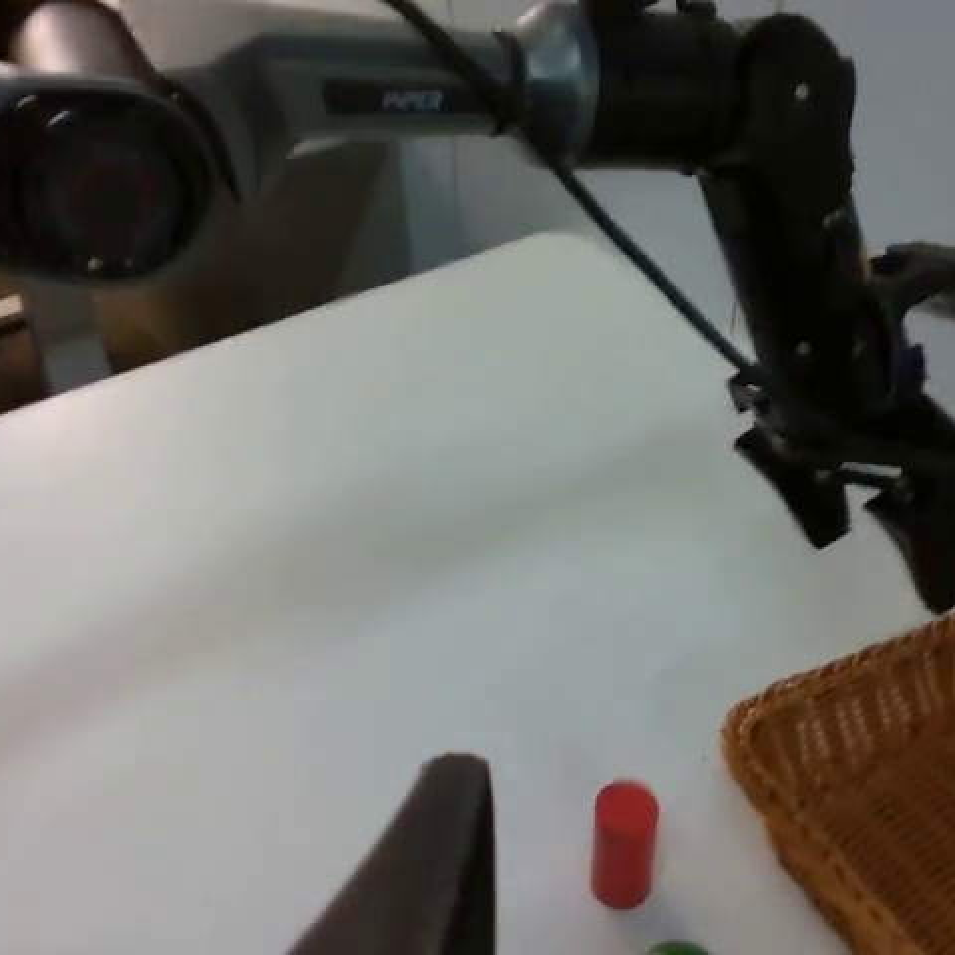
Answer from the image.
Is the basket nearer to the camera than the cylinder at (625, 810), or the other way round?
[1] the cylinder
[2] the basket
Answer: [1]
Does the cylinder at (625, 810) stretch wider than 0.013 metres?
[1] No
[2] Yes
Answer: [2]
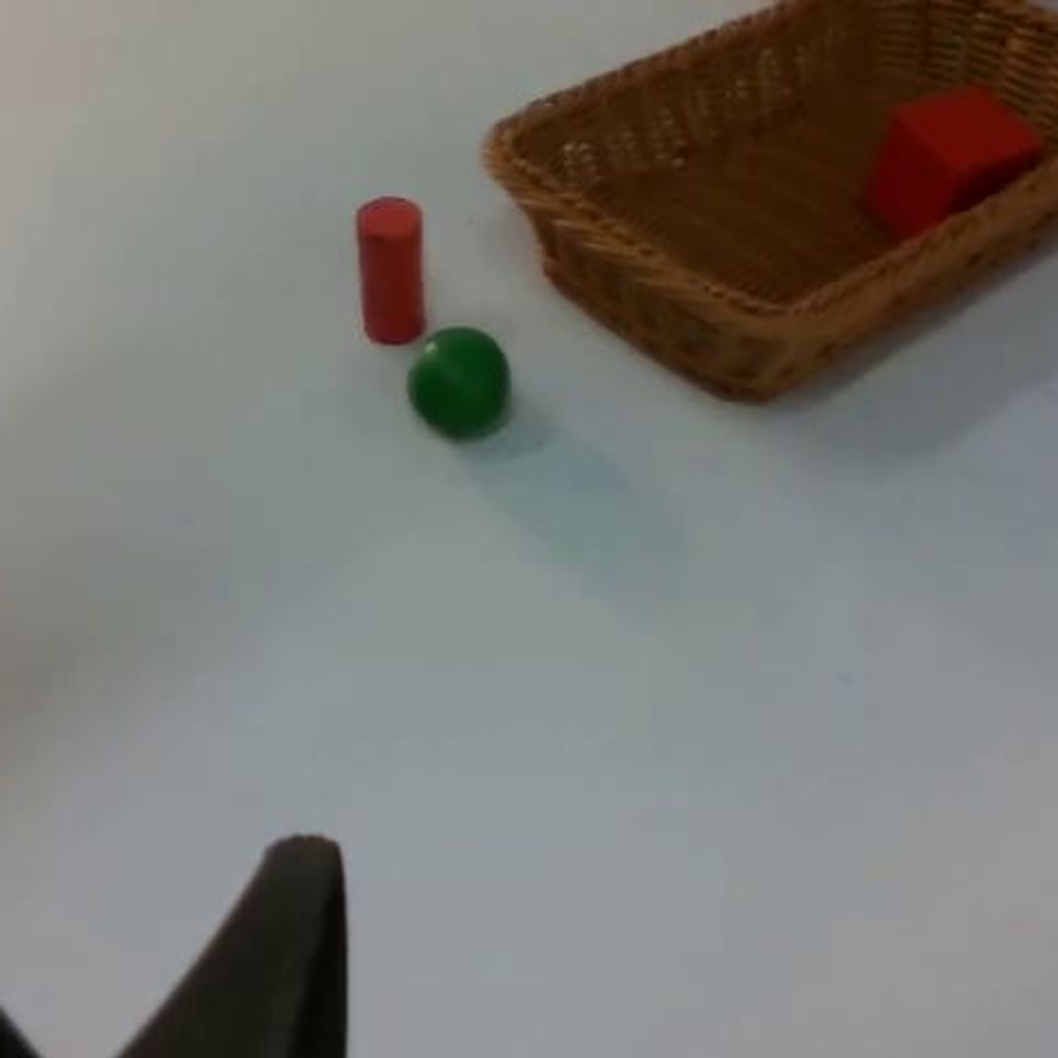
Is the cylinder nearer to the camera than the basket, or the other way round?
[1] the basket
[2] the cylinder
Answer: [2]
